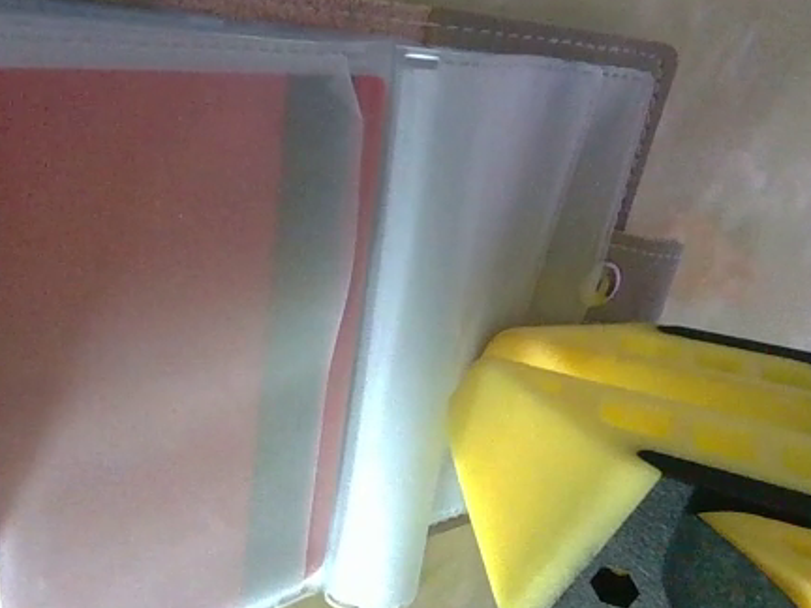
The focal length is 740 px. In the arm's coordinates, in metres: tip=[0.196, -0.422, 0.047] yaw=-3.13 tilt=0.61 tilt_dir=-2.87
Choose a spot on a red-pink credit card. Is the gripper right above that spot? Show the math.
Red-pink credit card: pixel (139, 387)
Where the gripper would land: (239, 429)
Offset right in the image ≈ -0.016 m
Offset up in the image ≈ 0.012 m
Image right, in the arm's axes = (cos(yaw), sin(yaw)) = (cos(-3.13), sin(-3.13)) = (-1.000, -0.012)
Image up, in the arm's axes = (-sin(yaw), cos(yaw)) = (0.012, -1.000)
Move = offset right × image right + offset up × image up = -0.016 × (-1.000, -0.012) + 0.012 × (0.012, -1.000) = (0.016, -0.012) m
Target = tip + move = (0.196, -0.422) + (0.016, -0.012) = (0.212, -0.434) m
Length of the move = √(0.016² + (-0.012)²) = 0.02000 m
Lined up (within 0.02 m)? 0.02000 ≥ 0.02, so no
